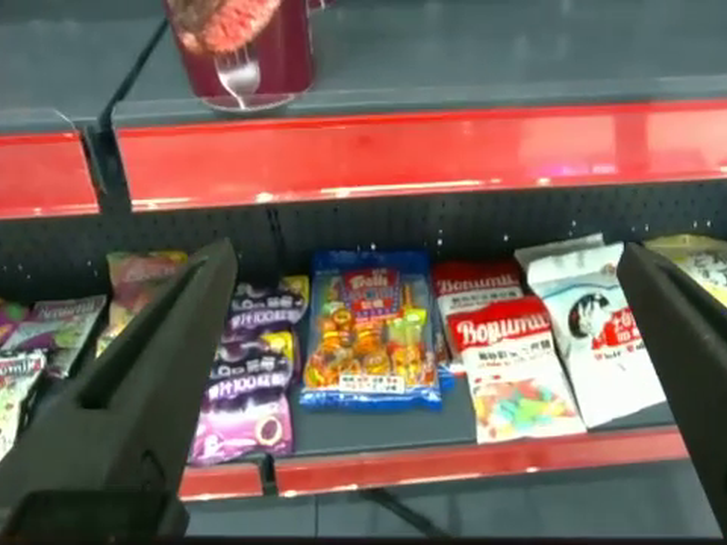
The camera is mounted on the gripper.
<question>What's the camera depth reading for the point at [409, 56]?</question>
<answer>284 mm.</answer>
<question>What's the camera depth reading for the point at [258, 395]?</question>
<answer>586 mm.</answer>
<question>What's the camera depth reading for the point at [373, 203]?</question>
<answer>663 mm.</answer>
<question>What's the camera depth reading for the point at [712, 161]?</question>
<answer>248 mm.</answer>
